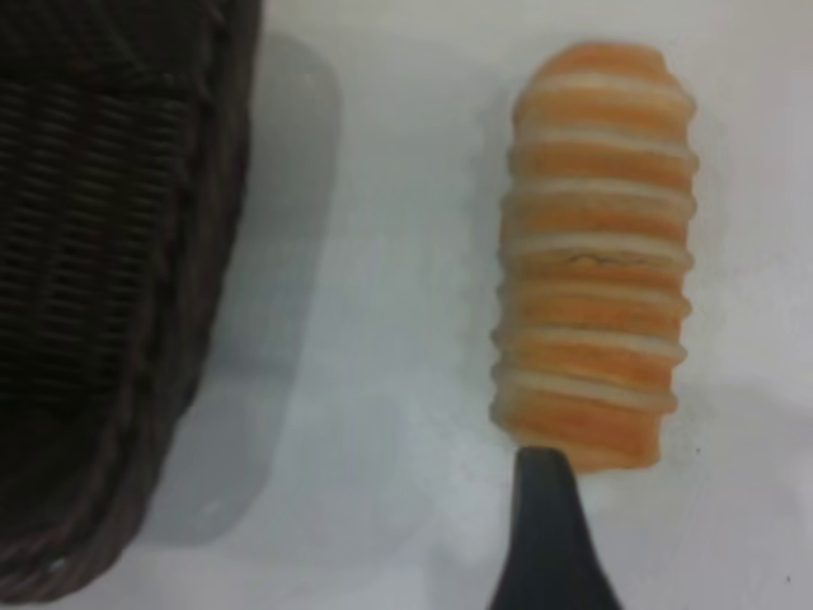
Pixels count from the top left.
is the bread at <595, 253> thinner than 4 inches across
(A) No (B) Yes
(B)
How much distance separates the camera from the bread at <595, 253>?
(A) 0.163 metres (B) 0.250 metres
(B)
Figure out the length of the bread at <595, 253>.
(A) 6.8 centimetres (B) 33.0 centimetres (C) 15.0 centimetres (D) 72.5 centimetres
(C)
